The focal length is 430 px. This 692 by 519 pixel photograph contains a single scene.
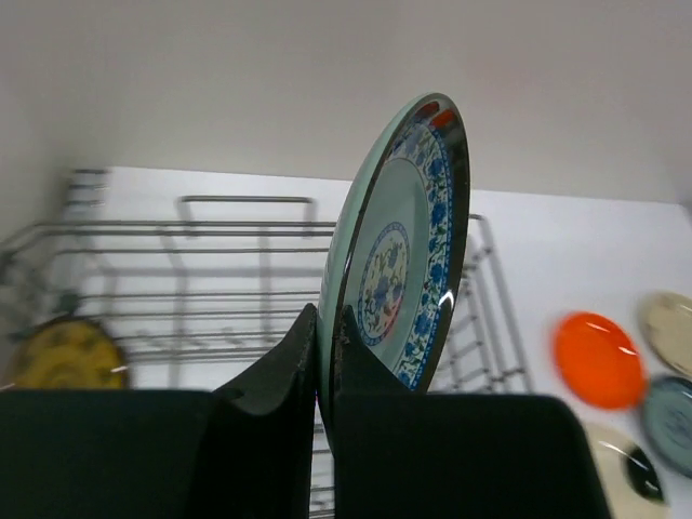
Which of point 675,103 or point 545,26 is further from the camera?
point 675,103

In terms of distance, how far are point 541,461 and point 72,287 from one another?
24.85 inches

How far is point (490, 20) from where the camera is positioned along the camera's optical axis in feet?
1.56

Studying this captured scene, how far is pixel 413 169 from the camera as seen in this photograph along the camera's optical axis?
18.5cm

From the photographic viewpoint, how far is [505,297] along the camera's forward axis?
676 millimetres

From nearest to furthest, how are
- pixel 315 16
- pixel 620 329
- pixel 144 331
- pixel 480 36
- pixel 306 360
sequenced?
pixel 306 360 < pixel 315 16 < pixel 480 36 < pixel 144 331 < pixel 620 329

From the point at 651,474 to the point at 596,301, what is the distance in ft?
0.86

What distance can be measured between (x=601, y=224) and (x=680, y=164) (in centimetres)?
16.0

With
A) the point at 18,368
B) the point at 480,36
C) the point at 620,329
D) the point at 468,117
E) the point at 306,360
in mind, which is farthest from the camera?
the point at 620,329

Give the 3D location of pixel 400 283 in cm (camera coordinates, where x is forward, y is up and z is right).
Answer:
(20.4, -1.0, 2.6)

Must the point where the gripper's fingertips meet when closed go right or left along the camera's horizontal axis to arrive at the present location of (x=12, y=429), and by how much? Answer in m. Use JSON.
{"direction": "left", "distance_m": 0.020}

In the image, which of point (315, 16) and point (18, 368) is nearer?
point (18, 368)

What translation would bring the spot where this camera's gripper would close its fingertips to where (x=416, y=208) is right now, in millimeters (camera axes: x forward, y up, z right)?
(50, 43, 39)

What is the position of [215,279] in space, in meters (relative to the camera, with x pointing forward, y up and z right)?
(0.591, -0.022, -0.182)

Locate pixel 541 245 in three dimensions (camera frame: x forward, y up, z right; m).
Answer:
(0.742, 0.031, 0.342)

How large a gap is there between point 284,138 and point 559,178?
0.49m

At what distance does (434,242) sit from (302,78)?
39.0 cm

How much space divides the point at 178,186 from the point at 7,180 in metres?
0.21

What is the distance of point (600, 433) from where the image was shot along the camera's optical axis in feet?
1.95

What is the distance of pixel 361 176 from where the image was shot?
0.12m

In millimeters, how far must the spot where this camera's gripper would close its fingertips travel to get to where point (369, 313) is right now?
35

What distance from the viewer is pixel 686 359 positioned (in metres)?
0.69

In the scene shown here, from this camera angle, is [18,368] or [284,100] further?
[284,100]

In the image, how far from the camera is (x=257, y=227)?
641mm

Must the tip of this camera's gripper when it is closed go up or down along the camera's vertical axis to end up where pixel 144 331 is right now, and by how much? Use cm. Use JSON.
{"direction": "down", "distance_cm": 7.0}

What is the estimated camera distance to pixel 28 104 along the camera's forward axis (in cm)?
52.5

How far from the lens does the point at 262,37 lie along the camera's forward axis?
474mm
